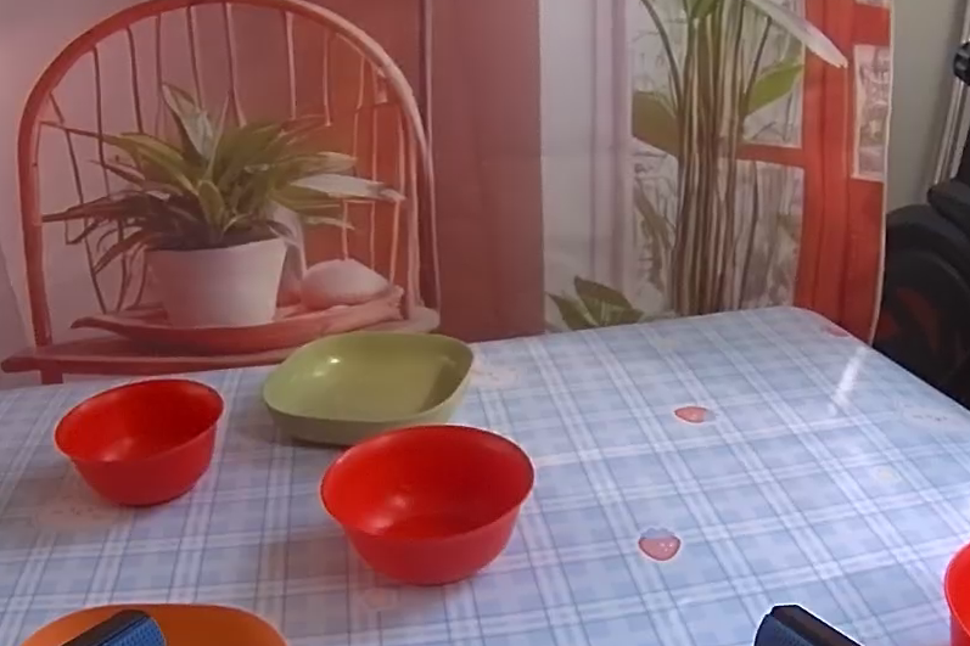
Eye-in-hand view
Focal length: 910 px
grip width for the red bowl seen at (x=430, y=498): 111 millimetres
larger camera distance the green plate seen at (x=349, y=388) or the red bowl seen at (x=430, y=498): the green plate
